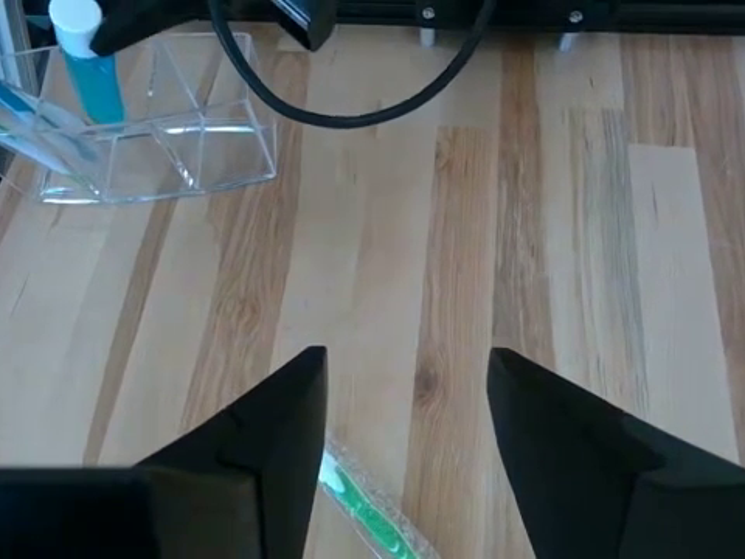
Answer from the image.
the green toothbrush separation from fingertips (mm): 183
